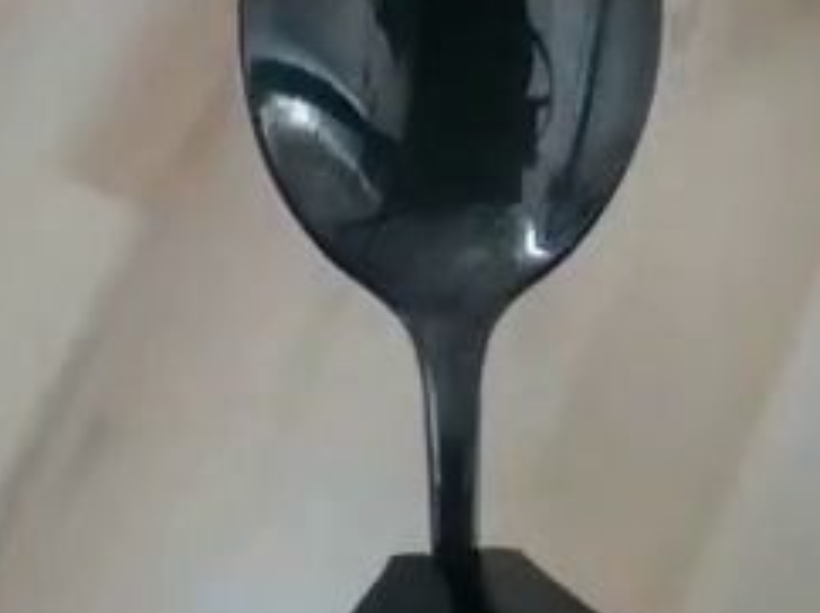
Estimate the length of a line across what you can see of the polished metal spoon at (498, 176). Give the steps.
Physical size ≈ 3.4 cm
Edges: (272, 176), (621, 176)
Size in pixels = 621 - 272 = 349 px
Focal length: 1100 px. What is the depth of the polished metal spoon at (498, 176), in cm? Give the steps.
Depth = focal length × physical size / size in pixels = 1100 × 3.4 / 349 = 10.7 cm
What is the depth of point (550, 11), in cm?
9.9
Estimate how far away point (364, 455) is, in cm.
21.7
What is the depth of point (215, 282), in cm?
22.9
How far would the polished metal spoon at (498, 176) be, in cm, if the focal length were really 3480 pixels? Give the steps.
Depth = focal length × physical size / size in pixels = 3480 × 3.4 / 349 = 33.9 cm
